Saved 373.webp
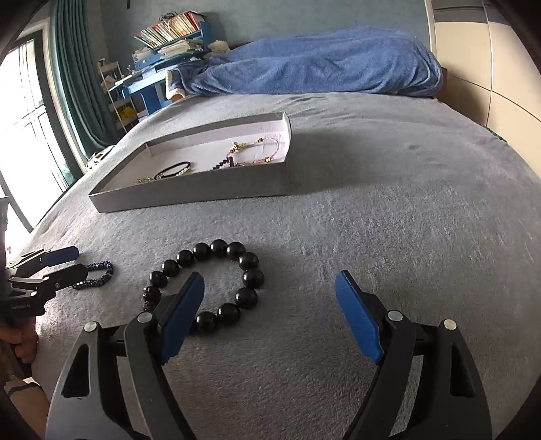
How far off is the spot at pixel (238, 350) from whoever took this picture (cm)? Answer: About 10.2 centimetres.
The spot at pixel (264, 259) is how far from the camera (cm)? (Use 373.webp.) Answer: 15.2 centimetres from the camera.
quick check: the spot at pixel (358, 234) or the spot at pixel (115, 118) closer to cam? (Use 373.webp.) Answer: The nearer one is the spot at pixel (358, 234).
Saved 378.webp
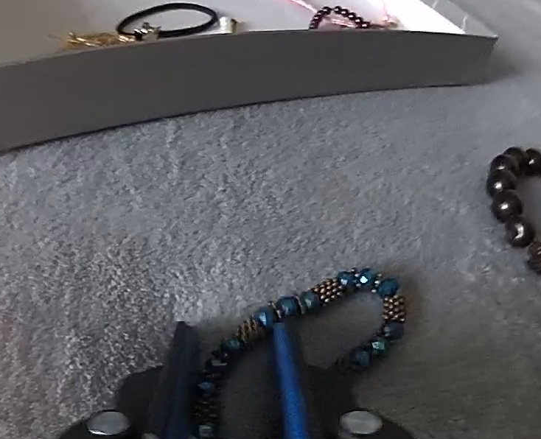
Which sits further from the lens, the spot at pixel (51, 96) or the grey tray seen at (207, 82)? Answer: The grey tray seen at (207, 82), I'd say.
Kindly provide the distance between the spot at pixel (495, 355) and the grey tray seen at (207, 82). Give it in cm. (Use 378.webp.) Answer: ~14.2 centimetres
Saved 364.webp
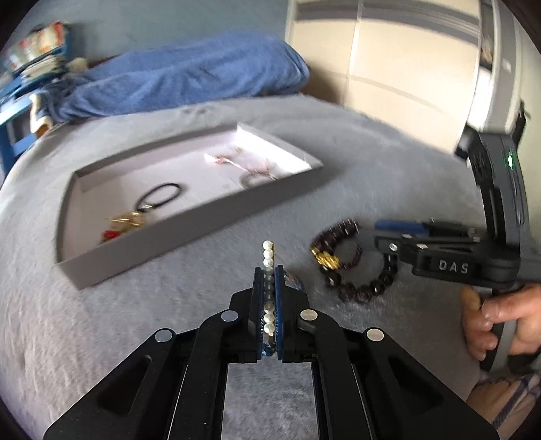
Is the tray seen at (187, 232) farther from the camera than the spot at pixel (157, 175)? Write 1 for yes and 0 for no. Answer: 0
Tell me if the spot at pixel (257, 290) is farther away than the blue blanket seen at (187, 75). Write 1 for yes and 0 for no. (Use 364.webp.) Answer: 0
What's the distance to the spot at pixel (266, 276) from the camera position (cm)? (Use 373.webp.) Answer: Roughly 14.0 centimetres.
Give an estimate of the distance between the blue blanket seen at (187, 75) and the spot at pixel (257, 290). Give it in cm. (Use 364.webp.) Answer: Looks like 98.7 centimetres.
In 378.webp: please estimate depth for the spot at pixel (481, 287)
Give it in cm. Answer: About 14.7 centimetres.
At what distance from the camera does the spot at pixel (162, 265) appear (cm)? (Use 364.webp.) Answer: 15.6 centimetres, roughly.
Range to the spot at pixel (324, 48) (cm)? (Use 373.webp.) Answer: The spot at pixel (324, 48) sits about 72.9 centimetres away.
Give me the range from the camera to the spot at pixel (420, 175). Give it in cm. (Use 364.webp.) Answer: The spot at pixel (420, 175) sits about 36.9 centimetres away.
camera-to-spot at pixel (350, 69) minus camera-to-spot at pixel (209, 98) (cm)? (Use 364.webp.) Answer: 40.5 centimetres more distance.
